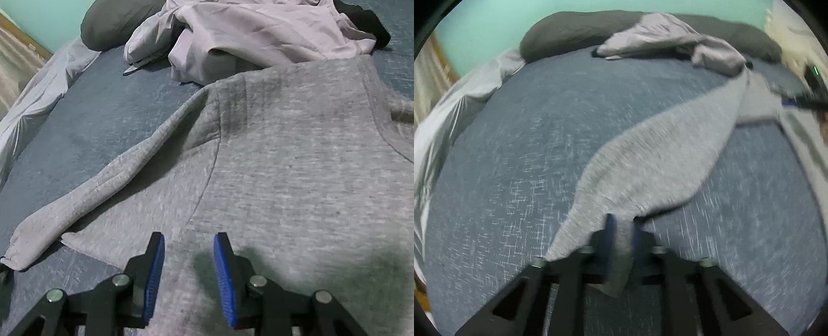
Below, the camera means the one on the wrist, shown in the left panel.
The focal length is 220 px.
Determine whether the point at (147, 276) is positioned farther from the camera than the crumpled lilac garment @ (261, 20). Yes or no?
No.
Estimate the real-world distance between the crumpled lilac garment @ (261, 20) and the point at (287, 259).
Around 0.220 m.
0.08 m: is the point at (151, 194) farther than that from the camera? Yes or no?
Yes.
